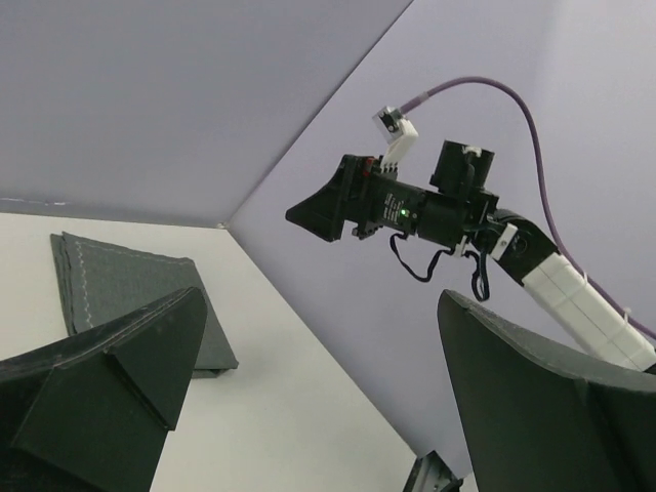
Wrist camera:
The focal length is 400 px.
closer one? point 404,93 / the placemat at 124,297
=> the placemat at 124,297
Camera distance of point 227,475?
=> 50.0 cm
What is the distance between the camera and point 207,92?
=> 71.3 cm
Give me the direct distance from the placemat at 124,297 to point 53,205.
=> 20.8 cm
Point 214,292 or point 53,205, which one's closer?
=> point 53,205
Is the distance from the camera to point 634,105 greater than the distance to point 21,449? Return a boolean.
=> true
